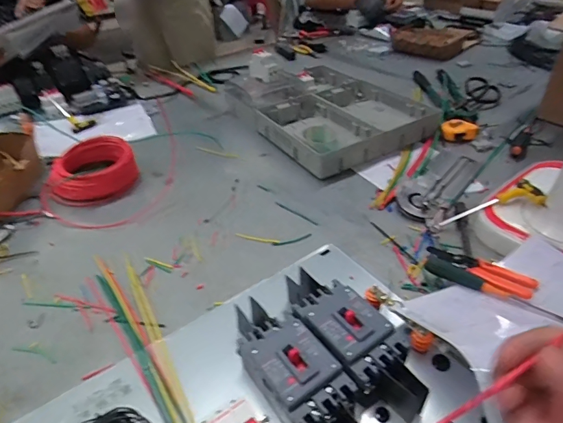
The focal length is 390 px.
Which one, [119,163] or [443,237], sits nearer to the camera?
[443,237]

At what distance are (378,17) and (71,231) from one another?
4.884 feet

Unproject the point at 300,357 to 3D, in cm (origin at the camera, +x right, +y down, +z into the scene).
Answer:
(2.1, 16.3, 43.9)

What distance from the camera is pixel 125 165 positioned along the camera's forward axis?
0.850 meters

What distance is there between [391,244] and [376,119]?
51.1 centimetres

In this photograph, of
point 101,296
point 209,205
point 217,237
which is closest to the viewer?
point 101,296

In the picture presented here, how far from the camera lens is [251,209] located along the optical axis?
783 mm

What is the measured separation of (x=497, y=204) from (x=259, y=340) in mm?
470

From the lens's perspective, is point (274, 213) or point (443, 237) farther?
point (274, 213)

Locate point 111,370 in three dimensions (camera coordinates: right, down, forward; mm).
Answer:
(-223, 208, 517)

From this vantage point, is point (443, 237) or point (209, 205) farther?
point (209, 205)

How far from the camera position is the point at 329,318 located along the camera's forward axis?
478 mm

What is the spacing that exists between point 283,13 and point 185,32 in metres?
0.689

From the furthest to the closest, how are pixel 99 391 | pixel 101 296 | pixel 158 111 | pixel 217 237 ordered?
pixel 158 111
pixel 217 237
pixel 101 296
pixel 99 391

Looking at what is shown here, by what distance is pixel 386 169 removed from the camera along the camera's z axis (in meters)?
0.865

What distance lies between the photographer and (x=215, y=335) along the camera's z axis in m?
0.539

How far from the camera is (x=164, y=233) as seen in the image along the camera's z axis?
29.02 inches

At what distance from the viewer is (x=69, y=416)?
0.469 metres

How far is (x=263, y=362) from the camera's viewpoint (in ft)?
1.451

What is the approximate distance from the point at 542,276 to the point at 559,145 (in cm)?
49.4

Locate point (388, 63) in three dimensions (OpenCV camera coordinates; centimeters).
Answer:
(36.5, -50.5, 135.2)

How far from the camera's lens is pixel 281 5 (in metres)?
2.090

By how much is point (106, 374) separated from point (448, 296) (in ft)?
1.550
